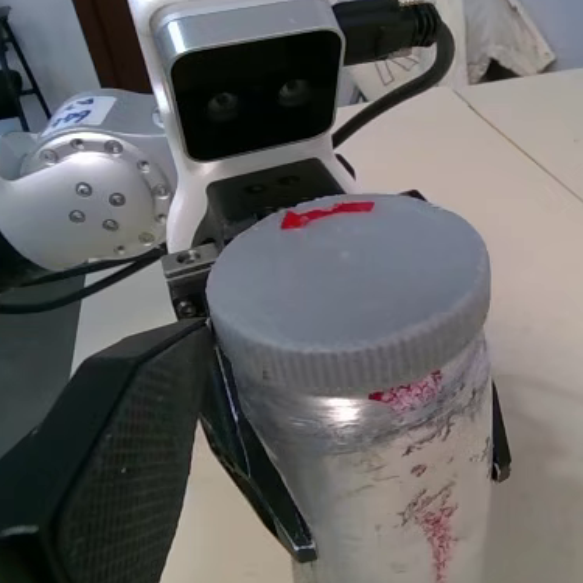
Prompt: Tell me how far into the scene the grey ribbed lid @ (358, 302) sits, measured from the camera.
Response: The camera is 100 millimetres from the grey ribbed lid @ (358, 302).

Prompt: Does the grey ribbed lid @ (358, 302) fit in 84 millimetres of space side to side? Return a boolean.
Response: True

